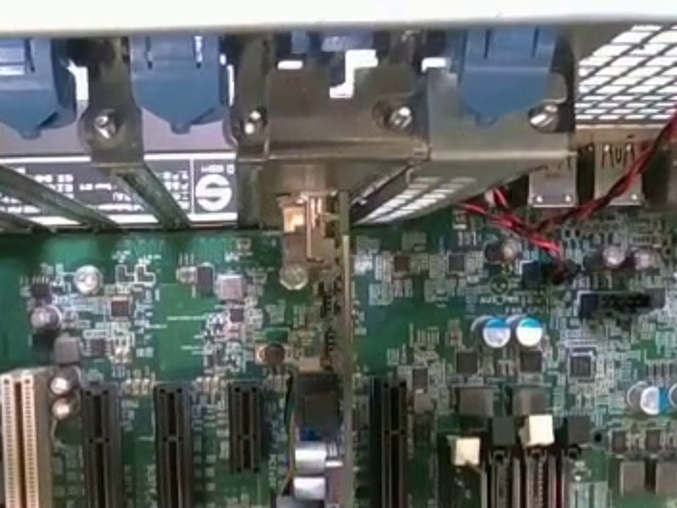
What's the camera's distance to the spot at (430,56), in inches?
4.2 inches
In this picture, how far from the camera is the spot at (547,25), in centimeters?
7.1 centimeters
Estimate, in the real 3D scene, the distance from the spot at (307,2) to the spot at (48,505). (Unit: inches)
7.1 inches
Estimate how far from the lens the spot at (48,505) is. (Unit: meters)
0.200 meters
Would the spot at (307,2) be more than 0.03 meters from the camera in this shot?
yes
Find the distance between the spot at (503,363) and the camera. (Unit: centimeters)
22.2 centimeters
